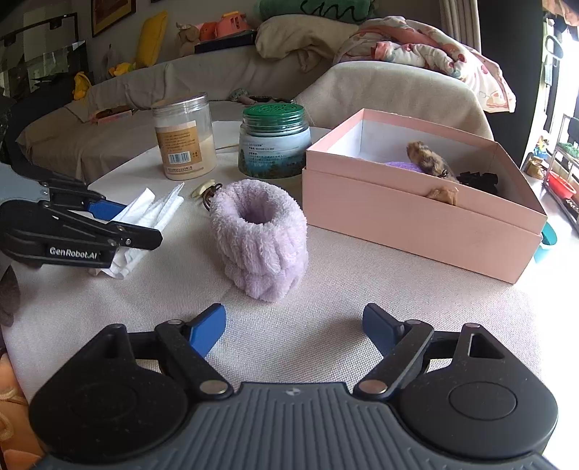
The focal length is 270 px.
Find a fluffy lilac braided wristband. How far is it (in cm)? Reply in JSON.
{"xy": [259, 239], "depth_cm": 14.4}
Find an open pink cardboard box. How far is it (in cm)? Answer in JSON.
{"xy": [416, 224], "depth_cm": 18.6}
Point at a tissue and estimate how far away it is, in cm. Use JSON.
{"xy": [152, 213], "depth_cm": 22.0}
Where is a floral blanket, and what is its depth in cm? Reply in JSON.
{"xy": [434, 51], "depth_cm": 39.4}
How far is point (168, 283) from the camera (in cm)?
18.5
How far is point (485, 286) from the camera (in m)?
0.172
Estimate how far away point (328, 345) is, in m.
0.146
